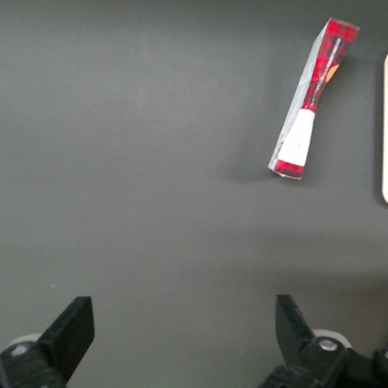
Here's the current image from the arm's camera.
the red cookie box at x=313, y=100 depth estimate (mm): 403
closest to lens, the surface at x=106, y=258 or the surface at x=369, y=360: surface at x=369, y=360
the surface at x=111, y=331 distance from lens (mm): 615
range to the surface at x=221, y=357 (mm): 593
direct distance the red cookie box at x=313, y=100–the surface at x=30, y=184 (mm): 507
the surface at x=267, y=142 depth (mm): 526
